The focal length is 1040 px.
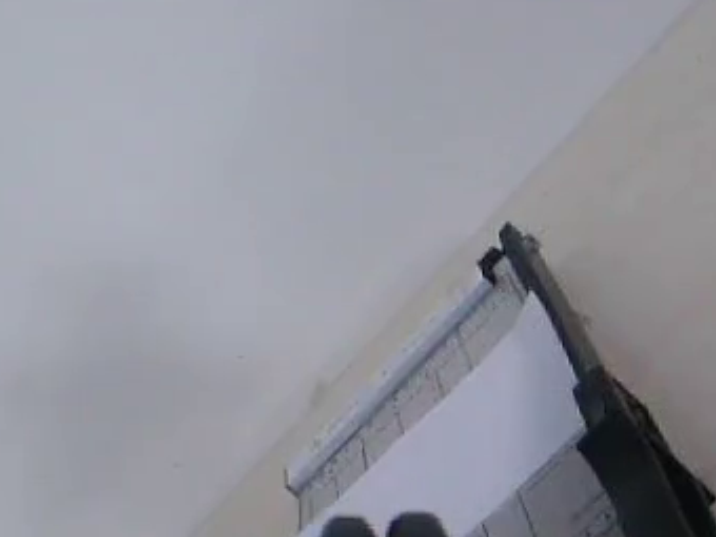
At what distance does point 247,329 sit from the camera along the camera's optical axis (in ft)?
2.31

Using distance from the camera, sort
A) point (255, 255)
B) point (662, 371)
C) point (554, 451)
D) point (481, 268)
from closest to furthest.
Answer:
point (554, 451) < point (662, 371) < point (481, 268) < point (255, 255)

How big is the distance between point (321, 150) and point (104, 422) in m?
0.25

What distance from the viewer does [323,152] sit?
2.138ft

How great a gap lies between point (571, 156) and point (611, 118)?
0.107ft

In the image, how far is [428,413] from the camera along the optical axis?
508 mm

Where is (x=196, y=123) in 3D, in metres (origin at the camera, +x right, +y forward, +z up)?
(-0.097, 0.636, 0.088)

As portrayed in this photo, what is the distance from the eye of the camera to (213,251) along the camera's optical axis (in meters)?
0.68

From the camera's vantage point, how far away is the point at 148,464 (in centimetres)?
74.4

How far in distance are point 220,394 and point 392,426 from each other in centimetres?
22.3

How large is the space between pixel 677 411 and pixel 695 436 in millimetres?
20

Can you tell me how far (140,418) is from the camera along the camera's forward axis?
726 mm

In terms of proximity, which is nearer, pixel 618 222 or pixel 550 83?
pixel 618 222

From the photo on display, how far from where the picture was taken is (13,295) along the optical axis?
2.218 ft

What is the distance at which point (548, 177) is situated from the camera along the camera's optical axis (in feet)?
2.14

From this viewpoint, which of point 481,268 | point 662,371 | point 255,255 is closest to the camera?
point 662,371

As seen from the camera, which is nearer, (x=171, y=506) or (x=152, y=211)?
(x=152, y=211)

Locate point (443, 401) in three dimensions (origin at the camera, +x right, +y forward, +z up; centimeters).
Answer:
(4.2, 50.5, -6.5)

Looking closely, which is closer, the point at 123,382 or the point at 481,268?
the point at 481,268

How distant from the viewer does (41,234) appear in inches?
25.97

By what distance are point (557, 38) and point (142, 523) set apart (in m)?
0.45

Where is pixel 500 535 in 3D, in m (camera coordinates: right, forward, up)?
(0.056, 0.400, -0.105)

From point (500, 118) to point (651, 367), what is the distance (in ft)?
0.81
